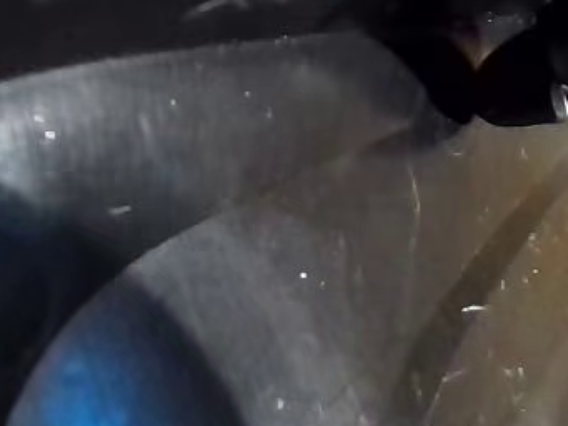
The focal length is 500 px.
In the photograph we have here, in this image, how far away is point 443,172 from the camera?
4.87 inches

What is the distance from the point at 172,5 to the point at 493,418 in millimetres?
116

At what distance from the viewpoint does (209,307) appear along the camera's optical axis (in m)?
0.104

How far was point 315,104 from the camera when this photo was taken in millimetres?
114

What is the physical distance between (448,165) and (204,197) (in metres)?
0.062

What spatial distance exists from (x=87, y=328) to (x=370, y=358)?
58 millimetres

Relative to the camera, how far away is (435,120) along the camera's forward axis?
12.6 centimetres

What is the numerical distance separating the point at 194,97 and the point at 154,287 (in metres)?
0.041

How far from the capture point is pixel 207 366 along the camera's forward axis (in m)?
0.103

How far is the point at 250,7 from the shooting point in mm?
104

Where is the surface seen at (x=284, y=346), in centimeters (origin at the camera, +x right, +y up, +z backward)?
(0.0, -2.7, -10.8)

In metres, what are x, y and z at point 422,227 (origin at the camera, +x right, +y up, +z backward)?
(0.034, -0.003, -0.121)

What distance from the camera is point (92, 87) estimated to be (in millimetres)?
118

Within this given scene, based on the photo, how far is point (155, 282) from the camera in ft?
0.335

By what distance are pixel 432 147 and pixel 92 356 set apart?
8.7cm

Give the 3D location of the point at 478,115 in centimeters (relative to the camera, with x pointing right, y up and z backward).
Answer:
(5.1, 2.5, -12.5)

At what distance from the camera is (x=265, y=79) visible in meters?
0.112

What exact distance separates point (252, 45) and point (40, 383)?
0.252ft
